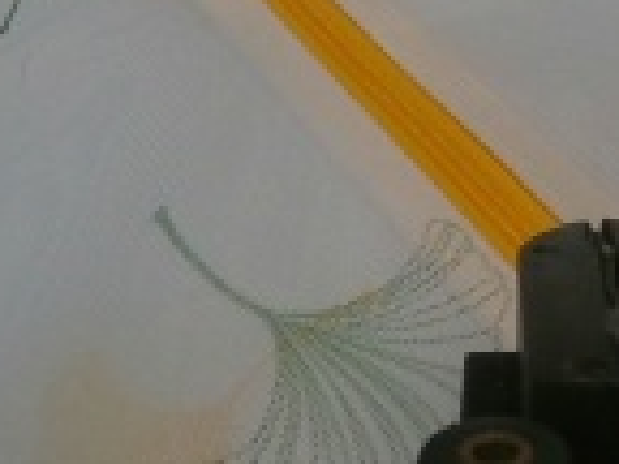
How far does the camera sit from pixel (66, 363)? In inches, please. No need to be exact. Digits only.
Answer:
6
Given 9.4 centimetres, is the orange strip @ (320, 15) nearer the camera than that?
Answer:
nope
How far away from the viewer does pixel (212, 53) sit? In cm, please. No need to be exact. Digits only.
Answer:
18
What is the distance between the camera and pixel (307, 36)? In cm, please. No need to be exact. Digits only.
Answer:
18
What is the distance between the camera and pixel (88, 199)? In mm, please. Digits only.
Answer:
176
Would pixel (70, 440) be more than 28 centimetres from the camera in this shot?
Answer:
nope
